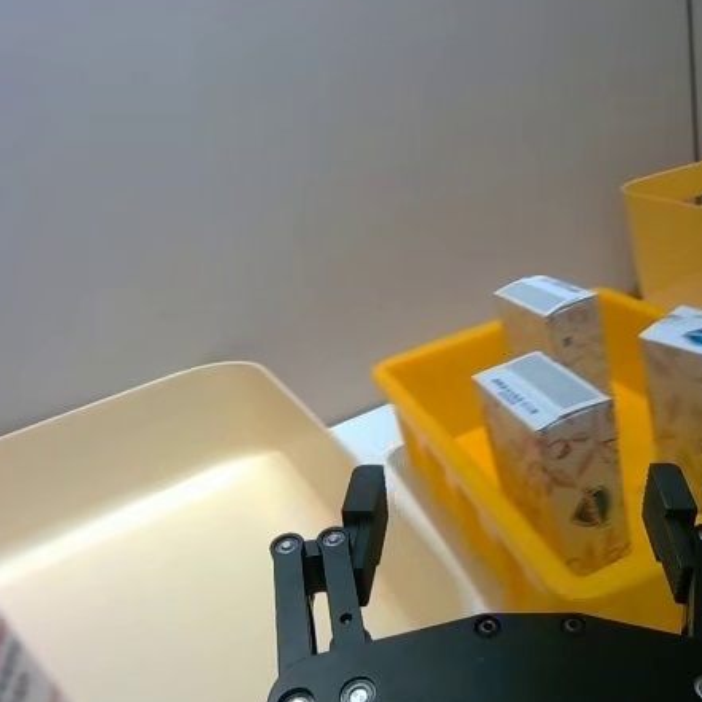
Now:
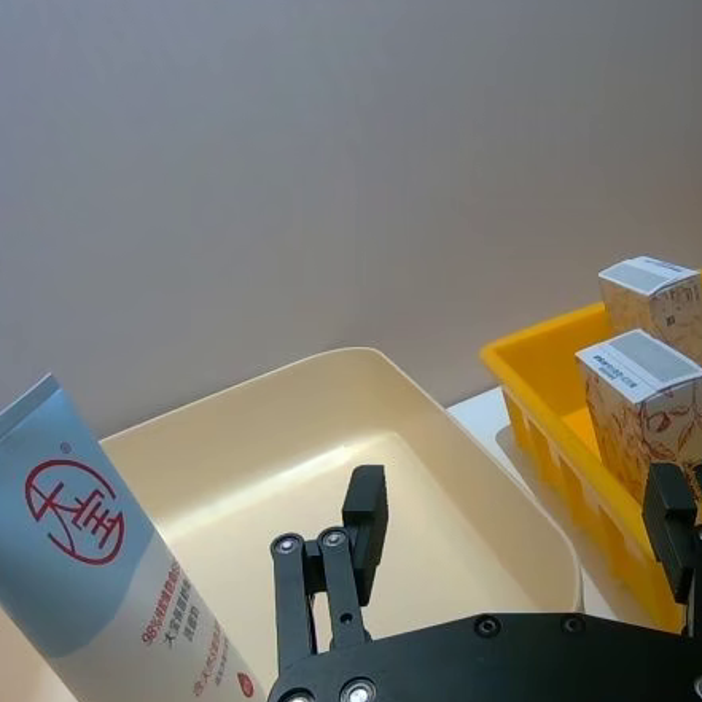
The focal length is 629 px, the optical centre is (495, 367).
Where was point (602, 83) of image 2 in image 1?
[500, 98]
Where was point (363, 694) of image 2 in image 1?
on the gripper
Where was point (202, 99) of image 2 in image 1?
[54, 79]
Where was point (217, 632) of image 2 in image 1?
[55, 701]
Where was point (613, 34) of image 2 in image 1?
[512, 50]
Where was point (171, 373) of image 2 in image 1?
[10, 389]
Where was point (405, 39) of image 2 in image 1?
[294, 34]
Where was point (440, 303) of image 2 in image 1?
[329, 315]
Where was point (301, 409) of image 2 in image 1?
[171, 429]
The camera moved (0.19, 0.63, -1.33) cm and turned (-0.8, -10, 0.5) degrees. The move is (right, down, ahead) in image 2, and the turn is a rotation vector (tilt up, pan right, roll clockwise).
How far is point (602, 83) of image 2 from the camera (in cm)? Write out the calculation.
In image 1: (500, 98)
Lens distortion: small
Corrected for the turn = (500, 98) rotated by (0.8, 10, -0.5) degrees = (609, 82)
Parallax in x = 609 - 602 = 7 px, too small to triangulate
Estimated depth ~ 48.3 cm
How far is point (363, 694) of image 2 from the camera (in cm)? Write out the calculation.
In image 1: it moves with the camera, so can't triangulate
Estimated depth ~ 11.6 cm
